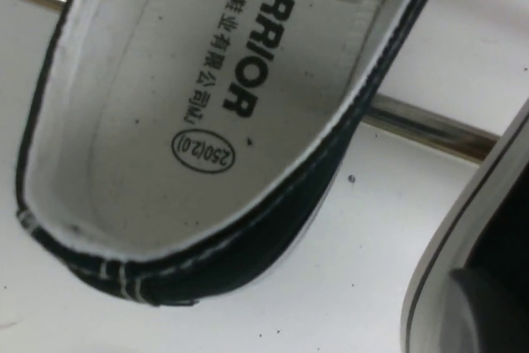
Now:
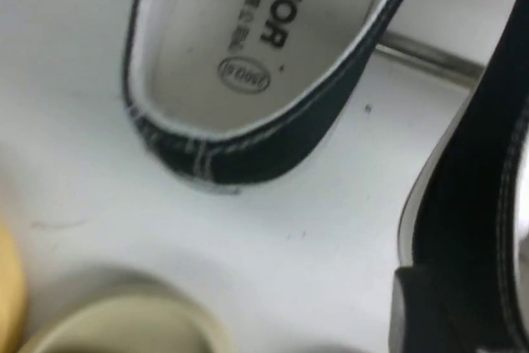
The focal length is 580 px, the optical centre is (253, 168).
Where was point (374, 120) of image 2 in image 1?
[360, 193]
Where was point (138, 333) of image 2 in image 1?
out of view
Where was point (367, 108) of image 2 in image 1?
[351, 178]
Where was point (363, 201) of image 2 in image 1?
[352, 293]
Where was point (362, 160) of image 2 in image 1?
[350, 242]
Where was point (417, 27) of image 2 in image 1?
[407, 86]
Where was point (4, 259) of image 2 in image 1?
out of view
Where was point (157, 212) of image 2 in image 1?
[105, 309]
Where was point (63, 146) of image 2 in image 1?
out of view
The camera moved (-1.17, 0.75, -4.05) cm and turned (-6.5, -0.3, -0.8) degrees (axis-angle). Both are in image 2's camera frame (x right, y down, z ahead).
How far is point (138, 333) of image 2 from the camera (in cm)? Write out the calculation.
In image 1: out of view, so can't triangulate
Estimated depth ≈ 25.8 cm
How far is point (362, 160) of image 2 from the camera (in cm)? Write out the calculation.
In image 1: (350, 242)
Lens distortion: small
Without the rotation = (350, 242) rotated by (6.5, 0.3, 0.8) degrees = (352, 177)
Disparity in y = 177 - 160 = 17 px
Pixels from centre = 177 - 168 = 9 px
Depth = (focal length × move down - pixels from centre × move ahead) / disparity = (580 × 0.75 - 9 × (-4.05)) / 17 = (435 - (-36.45)) / 17 = 471.45 / 17 = 27.7 cm
